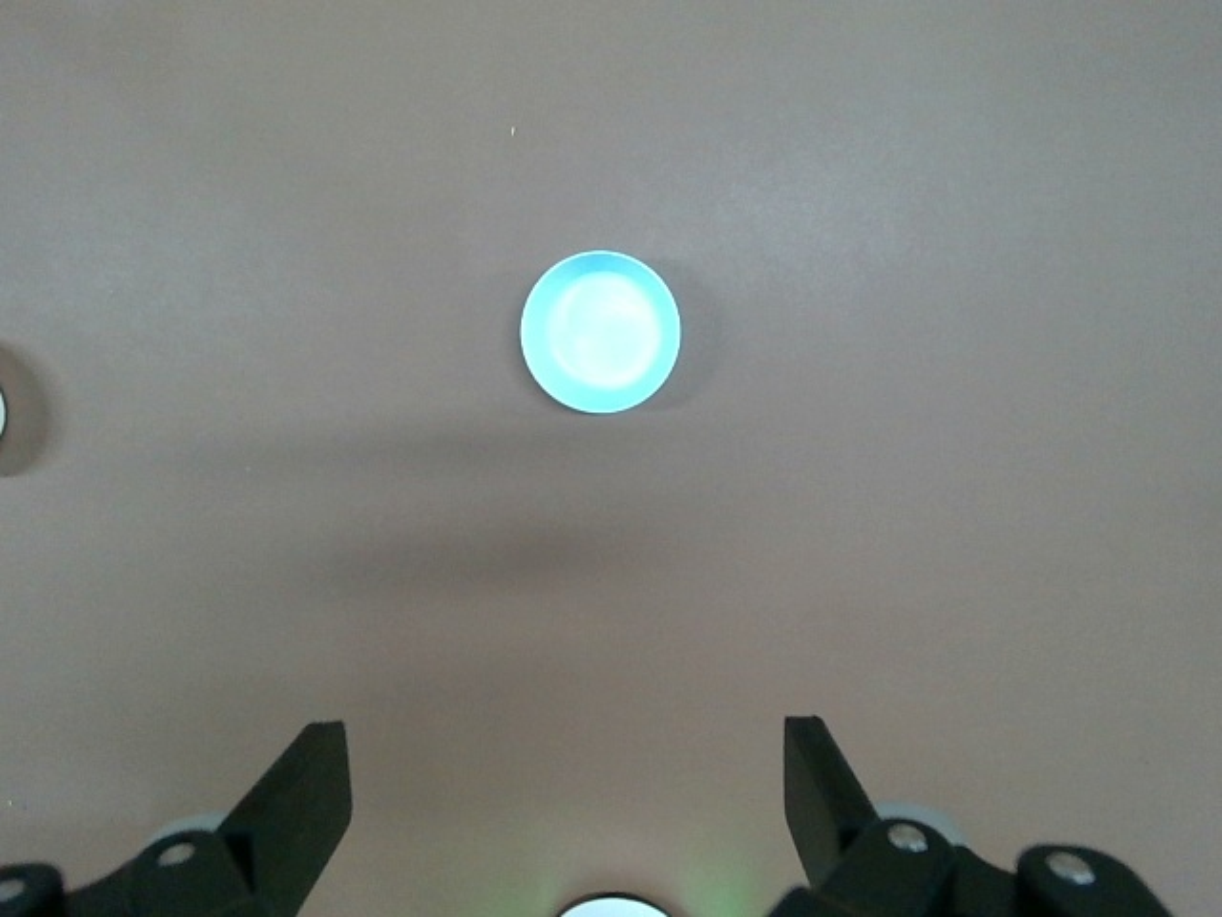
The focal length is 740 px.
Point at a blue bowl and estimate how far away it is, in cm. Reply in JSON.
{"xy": [602, 333], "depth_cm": 58.6}
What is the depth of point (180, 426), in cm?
63.1
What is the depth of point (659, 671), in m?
0.644
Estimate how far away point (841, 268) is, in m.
0.571
